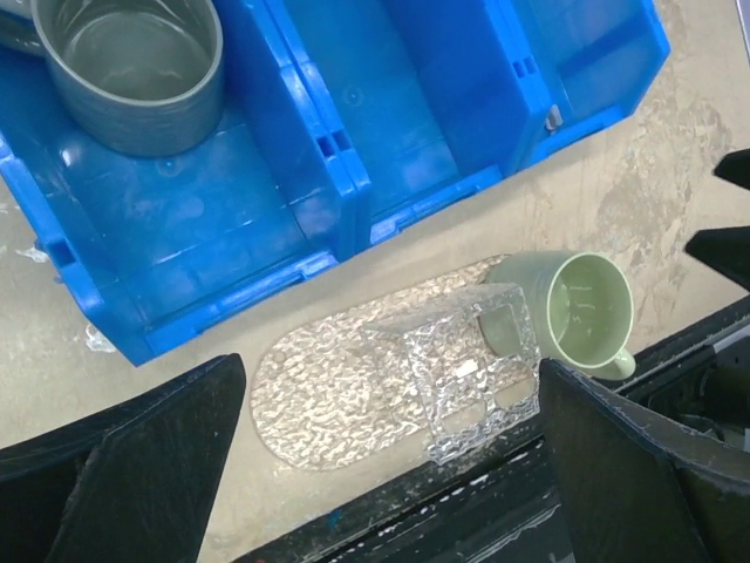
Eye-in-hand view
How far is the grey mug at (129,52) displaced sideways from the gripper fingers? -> 18.5 cm to the left.
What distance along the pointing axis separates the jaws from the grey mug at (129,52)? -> Around 26.0 cm.
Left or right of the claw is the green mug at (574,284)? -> Right.
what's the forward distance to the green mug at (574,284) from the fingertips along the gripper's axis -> Around 21.8 cm.
